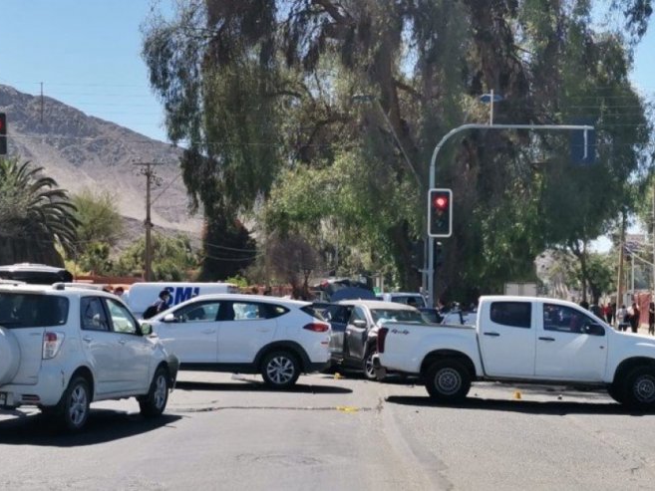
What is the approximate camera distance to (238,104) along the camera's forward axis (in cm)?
3876

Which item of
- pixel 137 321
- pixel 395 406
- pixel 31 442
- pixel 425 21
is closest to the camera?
pixel 31 442

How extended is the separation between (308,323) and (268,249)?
182ft

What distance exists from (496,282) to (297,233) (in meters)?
8.84

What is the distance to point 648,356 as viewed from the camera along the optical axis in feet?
61.3

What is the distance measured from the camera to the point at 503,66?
39.2 m

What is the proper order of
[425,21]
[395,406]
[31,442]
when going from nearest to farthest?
[31,442]
[395,406]
[425,21]

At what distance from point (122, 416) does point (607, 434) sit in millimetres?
6480

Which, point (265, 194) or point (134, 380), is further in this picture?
point (265, 194)

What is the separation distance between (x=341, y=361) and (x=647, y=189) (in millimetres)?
20225

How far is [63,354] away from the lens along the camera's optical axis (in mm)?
12991

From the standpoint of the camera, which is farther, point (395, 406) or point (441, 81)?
point (441, 81)

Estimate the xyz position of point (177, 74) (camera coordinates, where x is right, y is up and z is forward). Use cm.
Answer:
(-511, 586, 3941)

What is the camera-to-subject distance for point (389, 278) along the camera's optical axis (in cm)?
5478

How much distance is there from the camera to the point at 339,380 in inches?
929

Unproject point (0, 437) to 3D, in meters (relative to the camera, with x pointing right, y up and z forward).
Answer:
(-3.66, -2.15, 12.93)

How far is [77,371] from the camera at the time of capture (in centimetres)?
1322

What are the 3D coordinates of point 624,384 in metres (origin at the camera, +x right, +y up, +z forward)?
(4.81, -2.26, 18.60)

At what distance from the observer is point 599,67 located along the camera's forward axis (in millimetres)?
39199

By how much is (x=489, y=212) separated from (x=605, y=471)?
91.1 ft

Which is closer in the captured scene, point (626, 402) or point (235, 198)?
point (626, 402)

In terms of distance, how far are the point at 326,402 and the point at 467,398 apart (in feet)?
9.81

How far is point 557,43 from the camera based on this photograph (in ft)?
126
